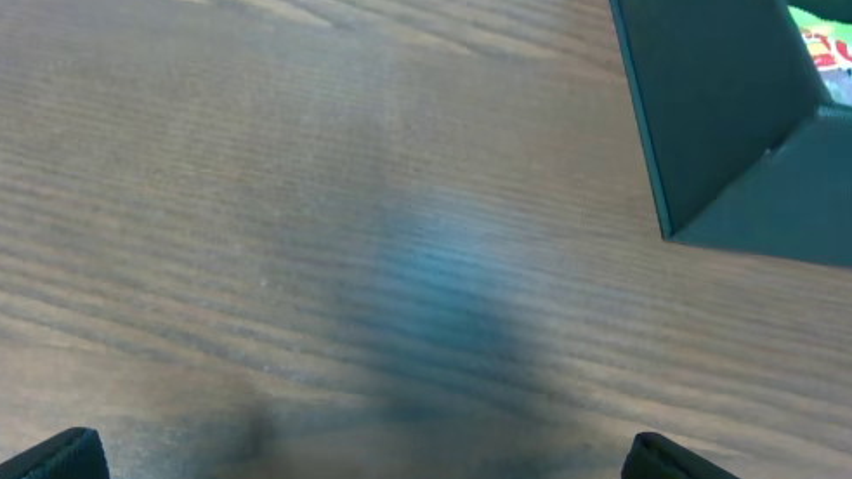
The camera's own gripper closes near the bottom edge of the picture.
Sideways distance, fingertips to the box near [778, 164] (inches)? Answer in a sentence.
Measured left/right from the fingertips, the box sits 5.8 inches to the right.

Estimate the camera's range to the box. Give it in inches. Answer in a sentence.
In this image, the depth of the box is roughly 7.7 inches.

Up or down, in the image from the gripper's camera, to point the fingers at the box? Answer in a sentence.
For the fingers to point right at the box, the wrist-cam view says move up.

